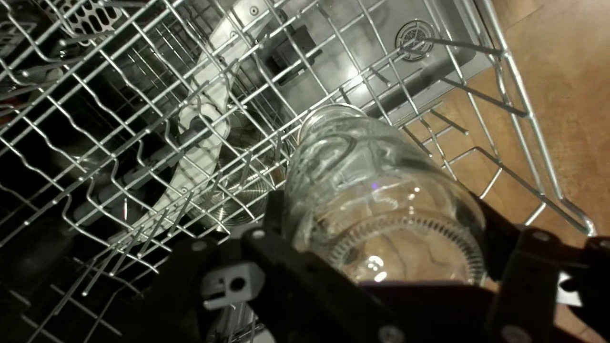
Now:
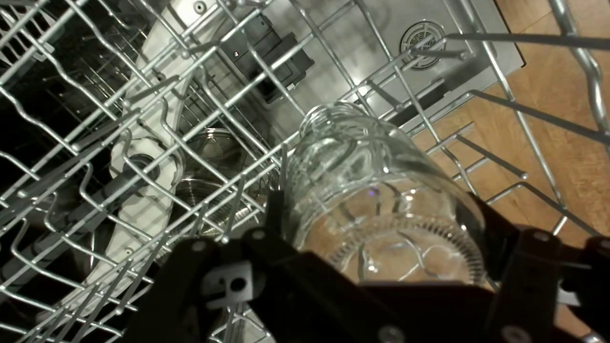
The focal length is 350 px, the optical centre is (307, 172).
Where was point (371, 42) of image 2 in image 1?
[371, 36]
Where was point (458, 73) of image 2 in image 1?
[442, 66]
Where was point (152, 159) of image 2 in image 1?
[211, 119]
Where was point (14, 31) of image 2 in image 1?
[129, 22]
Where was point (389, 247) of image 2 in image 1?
moved
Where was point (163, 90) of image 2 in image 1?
[225, 69]
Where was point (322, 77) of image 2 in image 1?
[328, 65]
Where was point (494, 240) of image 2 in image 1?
on the gripper
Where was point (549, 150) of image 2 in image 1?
hidden
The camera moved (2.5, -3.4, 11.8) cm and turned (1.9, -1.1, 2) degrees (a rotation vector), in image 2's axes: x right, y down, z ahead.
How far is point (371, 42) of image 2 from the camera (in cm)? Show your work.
In image 1: (371, 36)
Lens distortion: small
Corrected for the turn = (371, 36) rotated by (-1.9, 1.1, -2) degrees = (373, 47)
Disparity in y = 47 − 42 = 5 px, too small to triangulate
Depth ≈ 64.1 cm
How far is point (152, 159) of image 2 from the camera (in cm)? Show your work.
In image 1: (211, 119)
Lens distortion: small
Corrected for the turn = (211, 119) rotated by (-1.9, 1.1, -2) degrees = (217, 134)
Disparity in x = 217 − 152 = 65 px
Pixels from centre = 217 − 307 = -90 px
Depth = (focal length × move right − pixels from centre × move ahead) ÷ disparity = (350 × 2.5 − (-90) × 11.8) ÷ 65 = (875 − (-1062)) ÷ 65 = 1937 ÷ 65 = 29.8 cm
